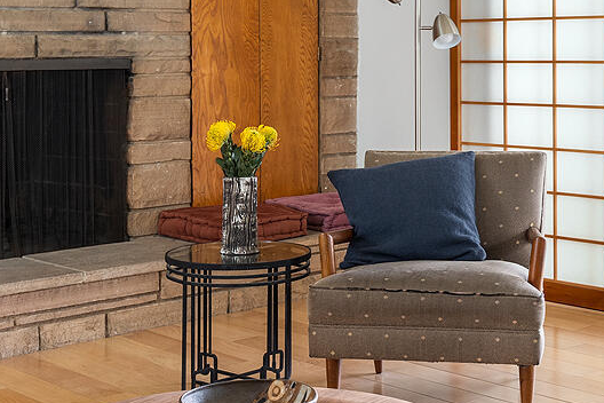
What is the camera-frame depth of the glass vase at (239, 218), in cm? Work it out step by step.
Opposite edges: (239, 176), (239, 260)
Physical size across the view ≈ 27.0 cm
Size in pixels = 260 - 176 = 84 px
Focal length ≈ 1100 px
Distance from the camera = focal length * physical size / size in pixels = 1100 * 27.0 / 84 = 353.6 cm
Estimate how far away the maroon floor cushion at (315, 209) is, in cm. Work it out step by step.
Opposite edges: (268, 201), (337, 193)
Physical size across the view ≈ 32.4 cm
Size in pixels = sqrt((337 - 268)^2 + (201 - 193)^2) = 69 px
Distance from the camera = focal length * physical size / size in pixels = 1100 * 32.4 / 69 = 516.5 cm
